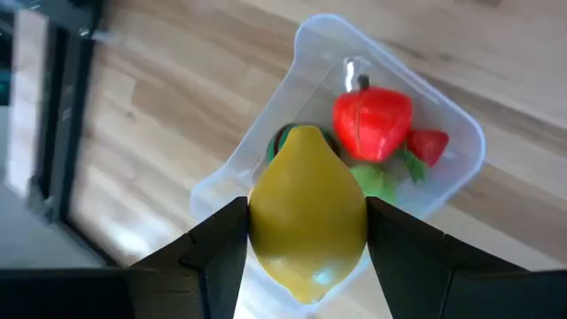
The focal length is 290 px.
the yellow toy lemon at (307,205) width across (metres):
0.043
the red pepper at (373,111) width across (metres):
0.055
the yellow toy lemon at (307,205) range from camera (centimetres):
9.1
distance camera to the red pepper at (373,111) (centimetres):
19.6
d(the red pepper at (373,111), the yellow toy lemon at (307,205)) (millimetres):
127
